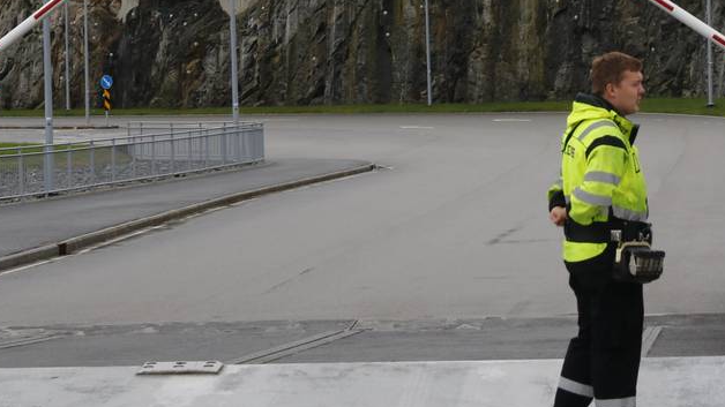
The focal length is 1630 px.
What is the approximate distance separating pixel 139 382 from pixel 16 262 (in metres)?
9.87

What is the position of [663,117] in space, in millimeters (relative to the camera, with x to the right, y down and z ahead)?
(11071, -3179, 59260)

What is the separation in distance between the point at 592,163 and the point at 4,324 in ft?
25.9

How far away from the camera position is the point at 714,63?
2768 inches

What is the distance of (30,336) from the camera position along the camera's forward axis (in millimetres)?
13137

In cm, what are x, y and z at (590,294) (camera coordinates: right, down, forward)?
(106, 43, 753)

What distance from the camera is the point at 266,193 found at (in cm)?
2893

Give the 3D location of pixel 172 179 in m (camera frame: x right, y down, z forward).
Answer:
(-3.83, -0.50, 33.32)

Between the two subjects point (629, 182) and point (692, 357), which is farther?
point (692, 357)

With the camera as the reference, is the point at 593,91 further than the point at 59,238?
No

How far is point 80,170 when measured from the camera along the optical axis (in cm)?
3025

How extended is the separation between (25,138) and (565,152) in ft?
173

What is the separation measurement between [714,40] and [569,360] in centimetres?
270

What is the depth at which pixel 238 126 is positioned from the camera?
37.8 meters

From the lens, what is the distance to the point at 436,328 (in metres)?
12.7

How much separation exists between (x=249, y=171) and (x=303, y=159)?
175 inches

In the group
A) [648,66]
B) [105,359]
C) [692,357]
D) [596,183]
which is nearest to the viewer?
[596,183]

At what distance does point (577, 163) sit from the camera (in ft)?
24.2

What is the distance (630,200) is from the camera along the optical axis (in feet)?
24.2

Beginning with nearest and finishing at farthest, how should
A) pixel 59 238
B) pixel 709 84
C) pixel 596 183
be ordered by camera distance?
pixel 596 183 → pixel 59 238 → pixel 709 84

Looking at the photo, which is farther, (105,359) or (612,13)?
(612,13)

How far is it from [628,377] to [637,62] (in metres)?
1.47

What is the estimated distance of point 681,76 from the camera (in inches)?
2858
